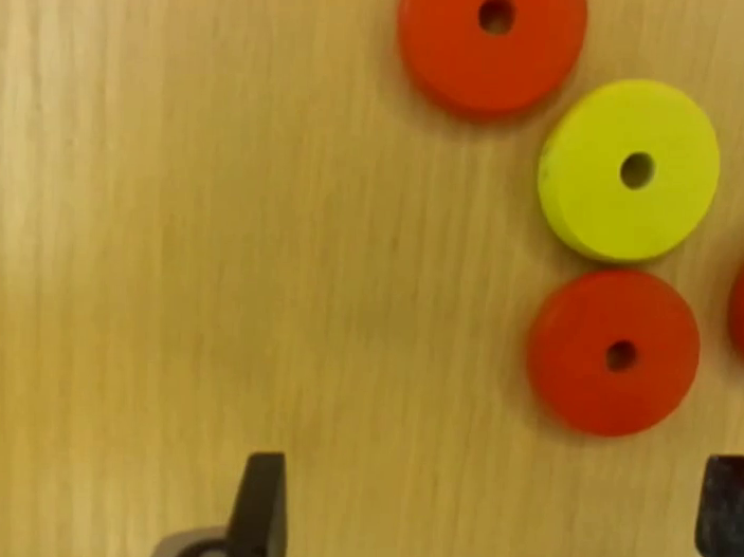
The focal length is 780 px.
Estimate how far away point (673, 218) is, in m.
0.161
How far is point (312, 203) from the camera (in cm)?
16.4
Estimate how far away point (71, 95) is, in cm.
15.6
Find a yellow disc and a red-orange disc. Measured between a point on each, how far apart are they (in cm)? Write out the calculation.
Yellow disc: pixel (630, 160), depth ≈ 16.1 cm
Red-orange disc: pixel (612, 352), depth ≈ 17.2 cm
Offset across the image ≈ 4.0 cm
Depth offset = 17.2 - 16.1 = 1.1 cm
Distance = √(offset across the image² + depth offset²) = √(4.0² + 1.1²) = 4.1 cm
